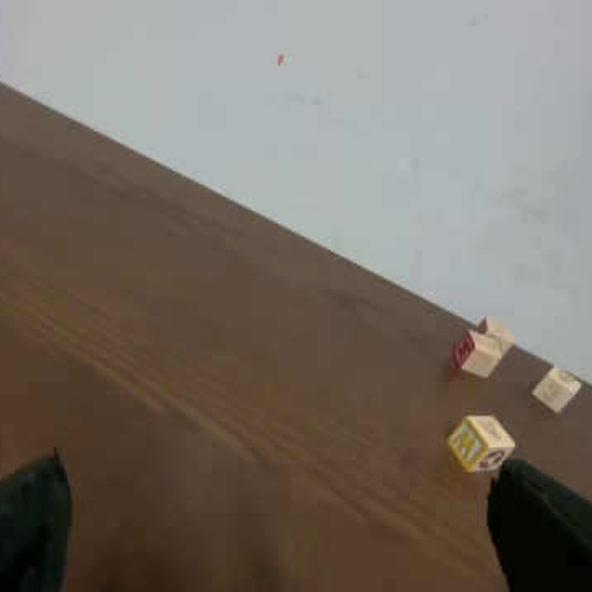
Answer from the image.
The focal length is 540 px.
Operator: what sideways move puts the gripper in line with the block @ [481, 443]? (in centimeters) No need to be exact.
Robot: It comes to 15 centimeters right.
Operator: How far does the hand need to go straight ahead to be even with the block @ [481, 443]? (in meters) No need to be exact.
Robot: It's 0.23 meters.
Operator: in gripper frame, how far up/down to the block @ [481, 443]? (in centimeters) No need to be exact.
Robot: Move the gripper 20 centimeters down.
